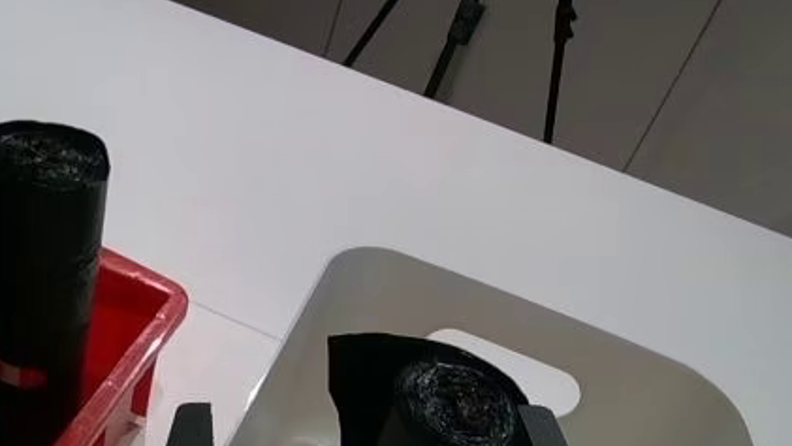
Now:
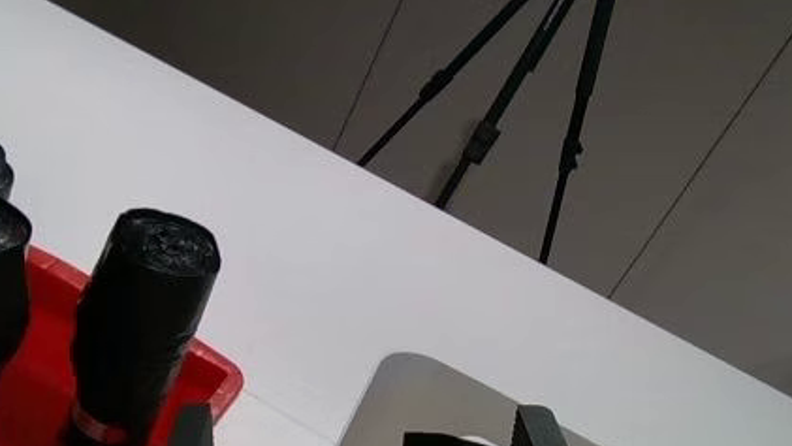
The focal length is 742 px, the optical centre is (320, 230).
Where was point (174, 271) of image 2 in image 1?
[53, 186]
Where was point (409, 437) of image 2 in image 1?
[334, 341]
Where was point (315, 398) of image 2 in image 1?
[291, 308]
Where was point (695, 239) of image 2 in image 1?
[706, 97]
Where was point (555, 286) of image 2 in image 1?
[552, 161]
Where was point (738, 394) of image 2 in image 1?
[754, 249]
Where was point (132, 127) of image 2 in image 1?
[77, 50]
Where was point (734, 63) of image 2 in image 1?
out of view
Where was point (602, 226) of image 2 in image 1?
[608, 96]
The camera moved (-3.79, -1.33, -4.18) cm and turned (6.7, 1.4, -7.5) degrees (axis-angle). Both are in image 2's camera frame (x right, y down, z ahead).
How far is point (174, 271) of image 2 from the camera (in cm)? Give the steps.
Same point in image 1: (53, 186)
Lens distortion: small
Without the rotation = (53, 186) rotated by (-6.7, -1.4, 7.5) degrees = (36, 237)
Disparity in x = 36 - 174 = -138 px
Pixels from centre = 36 - 320 = -284 px
Depth = (focal length * move right - pixels from centre * move ahead) / disparity = (742 * (-3.79) - (-284) * (-4.18)) / (-138) = (-2812.18 - 1187.12) / (-138) = -3999.3 / (-138) = 29.0 cm
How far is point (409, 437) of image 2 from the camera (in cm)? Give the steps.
Same point in image 1: (334, 341)
Lens distortion: small
Without the rotation = (334, 341) rotated by (-6.7, -1.4, 7.5) degrees = (295, 431)
Disparity in x = 295 - 409 = -114 px
Pixels from centre = 295 - 320 = -25 px
Depth = (focal length * move right - pixels from centre * move ahead) / disparity = (742 * (-3.79) - (-25) * (-4.18)) / (-114) = (-2812.18 - 104.5) / (-114) = -2916.68 / (-114) = 25.6 cm
